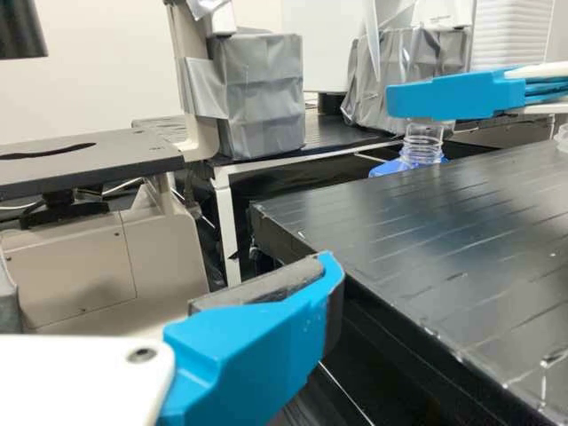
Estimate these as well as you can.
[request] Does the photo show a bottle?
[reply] yes
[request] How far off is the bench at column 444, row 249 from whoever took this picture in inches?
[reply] 7.5 in
